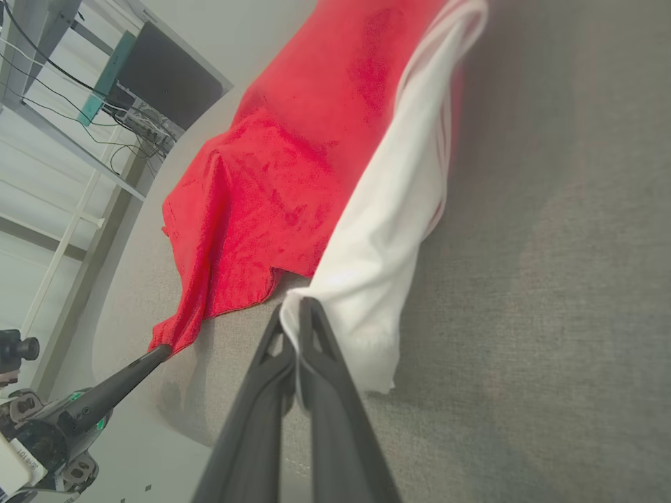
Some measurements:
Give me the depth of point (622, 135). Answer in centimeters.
13.4 cm
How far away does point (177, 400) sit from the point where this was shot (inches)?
11.1 in
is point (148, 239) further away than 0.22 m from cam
yes
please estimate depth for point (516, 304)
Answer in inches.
5.4 in
